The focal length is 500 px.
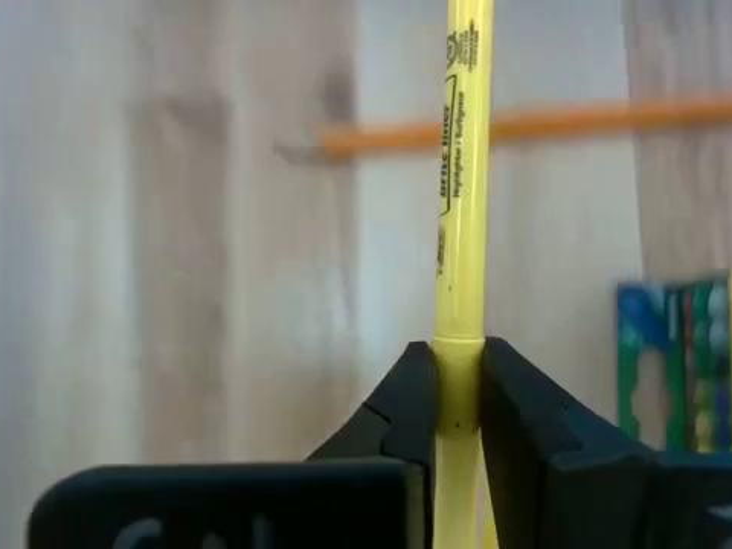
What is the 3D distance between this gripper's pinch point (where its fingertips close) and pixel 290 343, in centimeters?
7.3

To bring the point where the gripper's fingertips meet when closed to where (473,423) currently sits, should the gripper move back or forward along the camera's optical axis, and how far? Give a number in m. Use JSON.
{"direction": "back", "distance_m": 0.023}

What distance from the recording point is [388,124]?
170mm

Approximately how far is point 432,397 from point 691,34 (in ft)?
0.53

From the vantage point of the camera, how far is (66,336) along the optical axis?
181 mm

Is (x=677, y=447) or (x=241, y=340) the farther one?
(x=241, y=340)

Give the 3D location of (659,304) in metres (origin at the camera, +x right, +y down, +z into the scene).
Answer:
(0.092, 0.009, 0.147)

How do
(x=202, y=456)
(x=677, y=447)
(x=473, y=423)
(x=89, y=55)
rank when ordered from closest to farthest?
(x=473, y=423), (x=677, y=447), (x=202, y=456), (x=89, y=55)

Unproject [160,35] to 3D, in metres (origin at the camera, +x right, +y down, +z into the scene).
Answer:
(-0.076, -0.089, 0.190)

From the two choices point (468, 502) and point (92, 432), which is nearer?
point (468, 502)

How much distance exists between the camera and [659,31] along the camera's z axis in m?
0.16

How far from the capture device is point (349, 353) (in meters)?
0.16

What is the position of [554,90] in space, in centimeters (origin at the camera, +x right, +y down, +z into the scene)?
(6.3, -6.2, 16.2)

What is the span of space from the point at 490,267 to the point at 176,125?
0.404ft

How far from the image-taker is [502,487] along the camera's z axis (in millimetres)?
68

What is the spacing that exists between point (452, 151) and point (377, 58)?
0.10 m

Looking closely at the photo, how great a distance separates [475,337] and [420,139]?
0.10 metres

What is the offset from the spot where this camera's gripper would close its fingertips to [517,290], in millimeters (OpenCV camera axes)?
(31, -15, 48)

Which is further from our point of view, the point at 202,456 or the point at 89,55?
the point at 89,55

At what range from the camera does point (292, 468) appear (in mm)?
36

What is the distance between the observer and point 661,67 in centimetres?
15.6

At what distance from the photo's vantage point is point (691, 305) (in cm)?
13.6

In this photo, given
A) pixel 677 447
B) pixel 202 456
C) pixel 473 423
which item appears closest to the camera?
pixel 473 423

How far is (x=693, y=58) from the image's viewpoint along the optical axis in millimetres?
155

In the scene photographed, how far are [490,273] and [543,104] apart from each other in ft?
0.20

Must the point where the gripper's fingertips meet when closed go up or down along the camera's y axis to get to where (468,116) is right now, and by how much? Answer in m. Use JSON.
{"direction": "up", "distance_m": 0.050}

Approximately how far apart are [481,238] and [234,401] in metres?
0.11
